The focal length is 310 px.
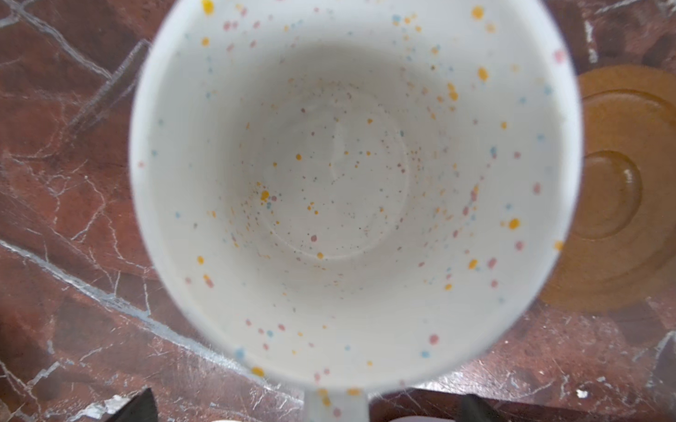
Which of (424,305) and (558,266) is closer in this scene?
(424,305)

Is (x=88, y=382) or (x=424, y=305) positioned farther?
(x=88, y=382)

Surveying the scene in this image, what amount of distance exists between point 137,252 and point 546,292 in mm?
214

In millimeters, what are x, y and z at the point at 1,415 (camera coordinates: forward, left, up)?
(161, 207, -118)

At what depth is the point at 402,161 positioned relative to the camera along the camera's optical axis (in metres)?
0.149

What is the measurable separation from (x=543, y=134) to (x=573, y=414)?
197mm

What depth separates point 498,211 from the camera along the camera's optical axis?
0.080m

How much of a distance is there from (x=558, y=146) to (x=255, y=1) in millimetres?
67

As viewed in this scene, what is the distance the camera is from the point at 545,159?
6.9 cm

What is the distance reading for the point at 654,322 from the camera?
186mm

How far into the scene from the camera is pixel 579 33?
16.7cm

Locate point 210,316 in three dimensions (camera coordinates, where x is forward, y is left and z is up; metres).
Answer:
(0.065, 0.028, -0.022)

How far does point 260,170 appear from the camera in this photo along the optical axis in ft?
0.475

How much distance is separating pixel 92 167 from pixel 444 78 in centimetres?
17.0

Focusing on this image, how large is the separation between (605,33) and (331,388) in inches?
7.78

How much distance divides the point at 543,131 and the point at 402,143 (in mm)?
81

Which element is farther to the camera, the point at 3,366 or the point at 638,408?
the point at 638,408

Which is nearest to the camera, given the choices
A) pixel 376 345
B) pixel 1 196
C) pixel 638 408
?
pixel 376 345

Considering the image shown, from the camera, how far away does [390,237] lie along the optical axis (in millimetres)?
149

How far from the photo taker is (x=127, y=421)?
0.072m

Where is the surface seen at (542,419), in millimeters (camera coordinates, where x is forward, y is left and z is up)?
(187, -118, -115)

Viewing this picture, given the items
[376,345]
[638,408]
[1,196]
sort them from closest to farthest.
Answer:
[376,345] < [1,196] < [638,408]

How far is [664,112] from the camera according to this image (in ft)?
0.536
